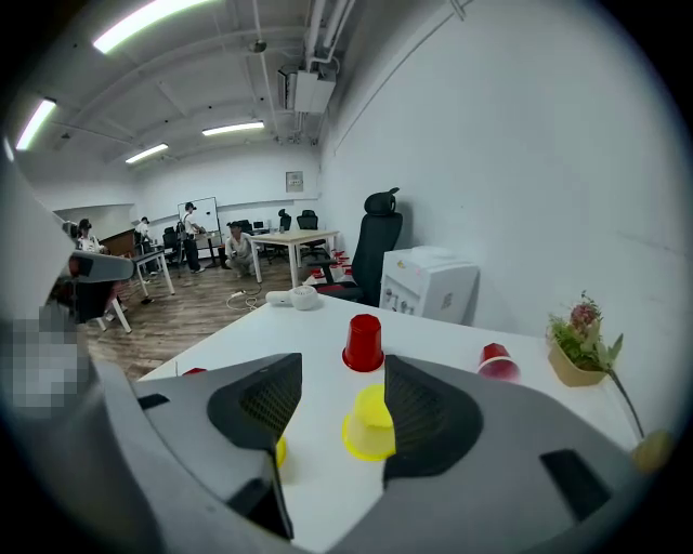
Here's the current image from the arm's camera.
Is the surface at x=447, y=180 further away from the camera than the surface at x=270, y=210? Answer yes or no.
no

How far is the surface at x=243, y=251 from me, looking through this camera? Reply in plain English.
Along the camera's viewing axis, the surface at x=243, y=251 is 2552 mm out.

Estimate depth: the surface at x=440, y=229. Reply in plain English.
The camera sees the surface at x=440, y=229 at a depth of 744 mm.

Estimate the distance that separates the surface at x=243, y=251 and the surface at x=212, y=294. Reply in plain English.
The vector from the surface at x=243, y=251 to the surface at x=212, y=294 has a length of 889 mm.

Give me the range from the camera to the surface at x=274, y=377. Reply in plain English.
The distance between the lens and the surface at x=274, y=377 is 67 mm.

